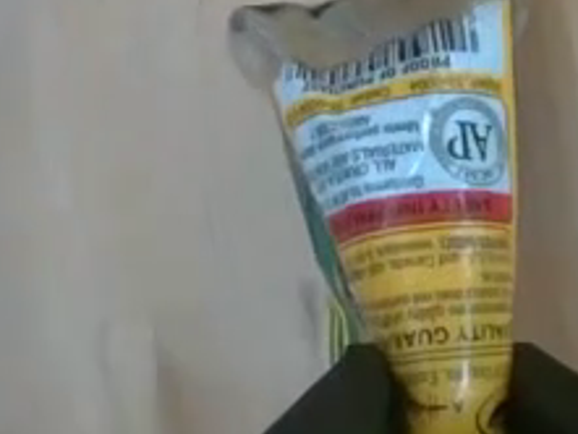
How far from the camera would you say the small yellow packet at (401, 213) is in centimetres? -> 9.8 cm
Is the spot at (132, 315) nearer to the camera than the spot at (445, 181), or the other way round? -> the spot at (445, 181)
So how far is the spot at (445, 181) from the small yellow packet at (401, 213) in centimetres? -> 0.6 cm
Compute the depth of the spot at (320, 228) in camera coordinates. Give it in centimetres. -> 10.8 cm
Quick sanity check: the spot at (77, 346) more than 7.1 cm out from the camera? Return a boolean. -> true
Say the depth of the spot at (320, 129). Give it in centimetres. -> 10.6 cm
